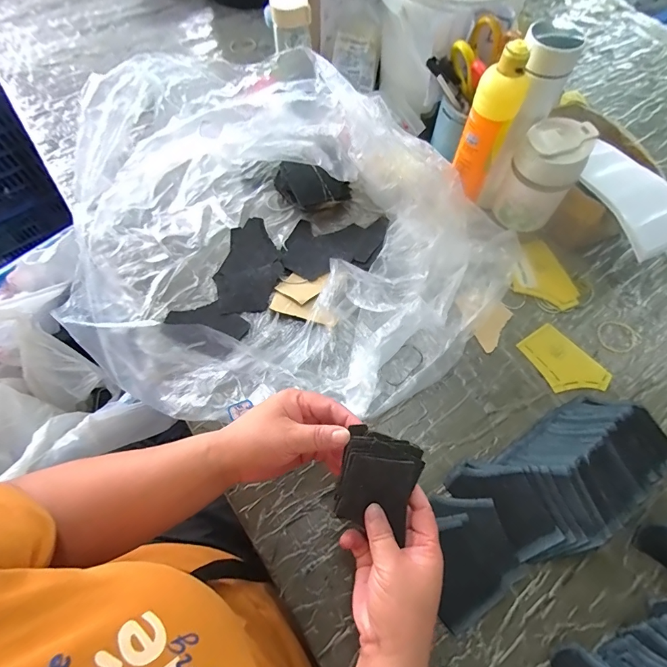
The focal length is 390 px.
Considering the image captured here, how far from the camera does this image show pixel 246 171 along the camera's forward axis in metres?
0.604

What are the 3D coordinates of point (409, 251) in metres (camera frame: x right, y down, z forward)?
(0.095, -0.102, 0.483)

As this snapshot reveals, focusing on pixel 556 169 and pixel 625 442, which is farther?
pixel 556 169

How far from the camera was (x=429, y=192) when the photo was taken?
0.481 metres

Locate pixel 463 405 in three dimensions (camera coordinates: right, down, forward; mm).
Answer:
(158, 87, 465)

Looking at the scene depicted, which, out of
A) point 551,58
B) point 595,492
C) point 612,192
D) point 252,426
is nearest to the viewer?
point 252,426

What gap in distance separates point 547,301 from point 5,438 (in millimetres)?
829

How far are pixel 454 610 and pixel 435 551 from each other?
0.099 m

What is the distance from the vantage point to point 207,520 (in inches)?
18.22

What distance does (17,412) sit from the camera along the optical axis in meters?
0.627

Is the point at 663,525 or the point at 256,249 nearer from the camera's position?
the point at 663,525

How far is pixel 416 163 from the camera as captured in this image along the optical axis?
416mm

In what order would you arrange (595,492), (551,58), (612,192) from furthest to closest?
(612,192) → (551,58) → (595,492)

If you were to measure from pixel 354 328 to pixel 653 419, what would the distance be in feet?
1.232

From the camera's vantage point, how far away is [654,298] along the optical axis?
21.00 inches

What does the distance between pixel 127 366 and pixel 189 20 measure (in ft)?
2.613

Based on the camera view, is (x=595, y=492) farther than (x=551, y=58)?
No

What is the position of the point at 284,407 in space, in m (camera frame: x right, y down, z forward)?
(-0.043, 0.066, 0.343)

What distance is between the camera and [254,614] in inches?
14.66

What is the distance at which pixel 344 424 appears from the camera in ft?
1.134

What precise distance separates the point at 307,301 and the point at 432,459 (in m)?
0.248

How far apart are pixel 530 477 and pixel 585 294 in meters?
0.290

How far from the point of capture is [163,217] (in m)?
0.581
